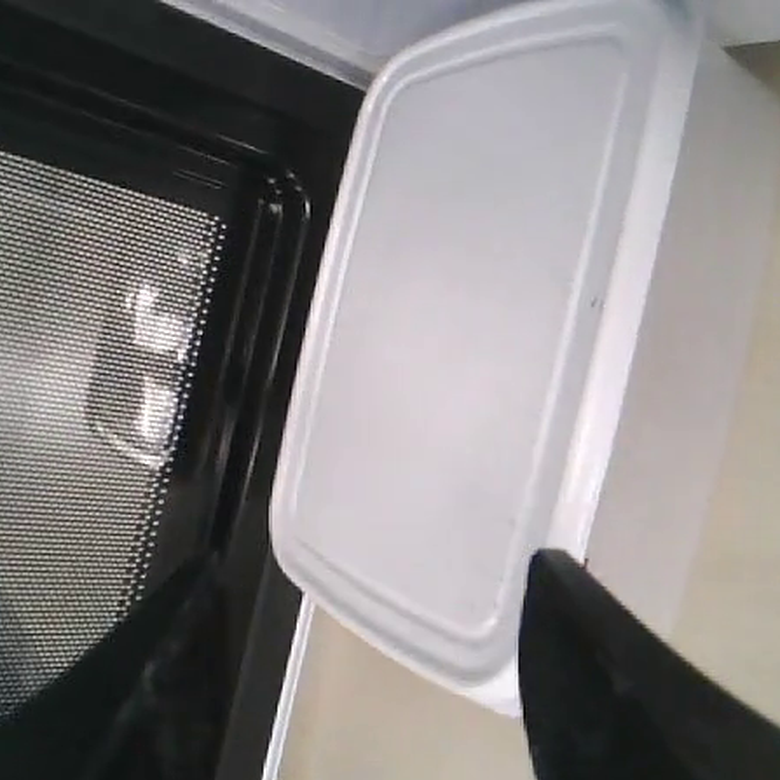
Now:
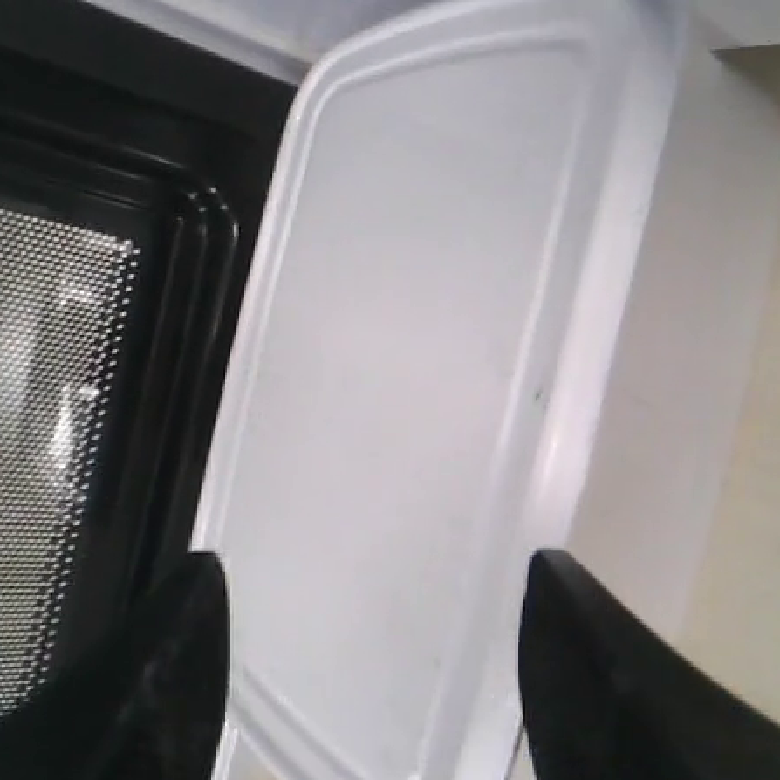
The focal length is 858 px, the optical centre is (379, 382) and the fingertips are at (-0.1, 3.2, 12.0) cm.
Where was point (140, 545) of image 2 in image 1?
[217, 500]
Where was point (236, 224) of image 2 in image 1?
[308, 202]
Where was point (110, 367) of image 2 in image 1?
[199, 334]
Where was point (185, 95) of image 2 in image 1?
[270, 92]
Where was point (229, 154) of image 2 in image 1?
[305, 145]
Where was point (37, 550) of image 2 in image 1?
[116, 517]
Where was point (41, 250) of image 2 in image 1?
[141, 222]
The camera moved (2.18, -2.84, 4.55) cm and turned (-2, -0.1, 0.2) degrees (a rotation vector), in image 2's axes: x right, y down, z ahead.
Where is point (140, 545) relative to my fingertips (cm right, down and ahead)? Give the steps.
Match in image 1: (217, 500)
Lens distortion: small
Without the rotation = (217, 500) rotated by (2, 0.1, -0.2) degrees = (220, 470)
Disparity in x = 220 − 140 = 80 px
Pixels from centre = 220 − 379 = -159 px
Depth = (focal length × move right − pixels from centre × move ahead) ÷ disparity = (858 × 2.18 − (-159) × 4.55) ÷ 80 = (1870.44 − (-723.45)) ÷ 80 = 2593.89 ÷ 80 = 32.4 cm
Right of the camera = (x − centre x) × depth ÷ focal length = (140 − 379) × 32.4 ÷ 858 = -9.0 cm
Down from the camera = (y − centre y) × depth ÷ focal length = (545 − 382) × 32.4 ÷ 858 = 6.2 cm
From the fingertips = (right, down, depth) − fingertips = (-9.0, 6.2, 32.4) − (-0.1, 3.2, 12.0) = (-8.9, 3.0, 20.4) cm
Between the fingers? no
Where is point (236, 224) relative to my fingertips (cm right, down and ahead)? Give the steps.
Match in image 1: (308, 202)
Lens distortion: small
Without the rotation = (308, 202) rotated by (2, 0.1, -0.2) degrees = (308, 171)
Disparity in x = 308 − 236 = 72 px
Pixels from centre = 308 − 379 = -71 px
Depth = (focal length × move right − pixels from centre × move ahead) ÷ disparity = (858 × 2.18 − (-71) × 4.55) ÷ 72 = (1870.44 − (-323.05)) ÷ 72 = 2193.49 ÷ 72 = 30.5 cm
Right of the camera = (x − centre x) × depth ÷ focal length = (236 − 379) × 30.5 ÷ 858 = -5.1 cm
Down from the camera = (y − centre y) × depth ÷ focal length = (224 − 382) × 30.5 ÷ 858 = -5.6 cm
From the fingertips = (right, down, depth) − fingertips = (-5.1, -5.6, 30.5) − (-0.1, 3.2, 12.0) = (-5.0, -8.8, 18.5) cm
Between the fingers? no
